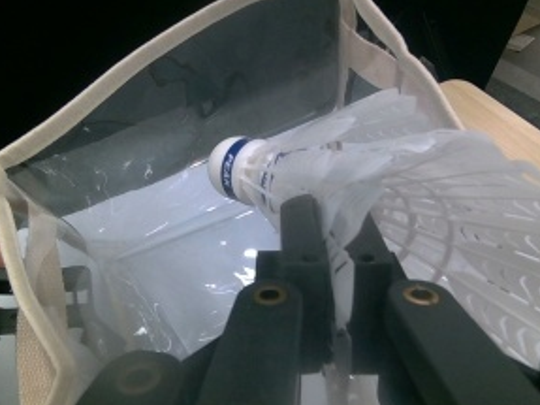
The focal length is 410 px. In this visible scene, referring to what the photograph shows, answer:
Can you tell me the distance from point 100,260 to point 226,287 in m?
0.122

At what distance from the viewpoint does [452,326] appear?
0.203 ft

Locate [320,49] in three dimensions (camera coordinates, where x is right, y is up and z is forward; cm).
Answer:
(3.8, 11.3, 30.2)

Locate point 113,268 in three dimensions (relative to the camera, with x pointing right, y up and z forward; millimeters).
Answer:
(-140, -59, 371)

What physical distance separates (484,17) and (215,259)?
1173 millimetres

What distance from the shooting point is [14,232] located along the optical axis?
0.179m

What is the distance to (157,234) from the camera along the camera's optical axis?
39.4 cm

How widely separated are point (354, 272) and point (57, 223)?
22.0 cm

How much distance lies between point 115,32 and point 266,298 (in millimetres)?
1054

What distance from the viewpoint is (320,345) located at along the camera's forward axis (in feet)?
0.267

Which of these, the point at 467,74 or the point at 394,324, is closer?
the point at 394,324

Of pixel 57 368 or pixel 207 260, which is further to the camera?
pixel 207 260

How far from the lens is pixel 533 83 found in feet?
5.126

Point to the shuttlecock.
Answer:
(412, 194)

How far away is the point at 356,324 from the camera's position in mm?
78

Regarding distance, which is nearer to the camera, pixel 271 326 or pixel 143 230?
pixel 271 326

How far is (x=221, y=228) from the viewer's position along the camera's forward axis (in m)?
0.391

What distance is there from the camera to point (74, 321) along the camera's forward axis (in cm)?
22.7
